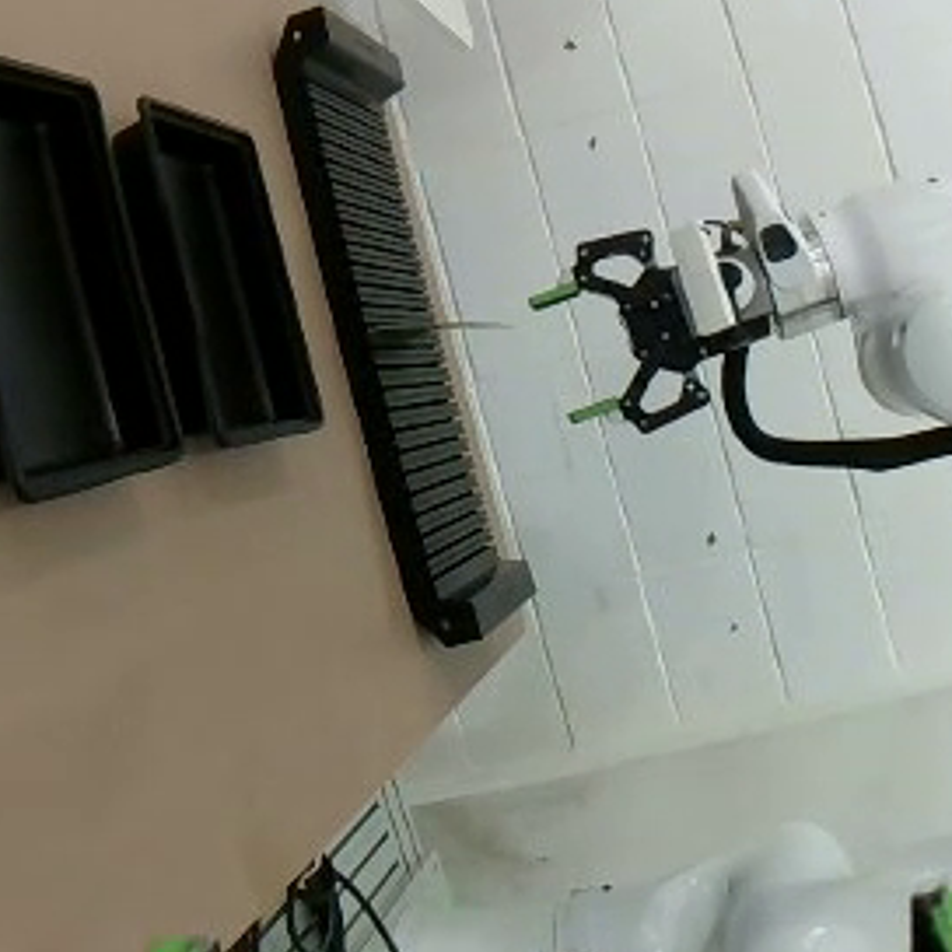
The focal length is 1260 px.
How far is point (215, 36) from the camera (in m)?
0.76
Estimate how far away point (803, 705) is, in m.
2.07
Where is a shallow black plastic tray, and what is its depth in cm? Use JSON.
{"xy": [8, 176], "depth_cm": 50.7}
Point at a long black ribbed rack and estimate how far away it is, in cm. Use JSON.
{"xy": [337, 75], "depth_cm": 90.6}
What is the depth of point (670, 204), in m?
2.03
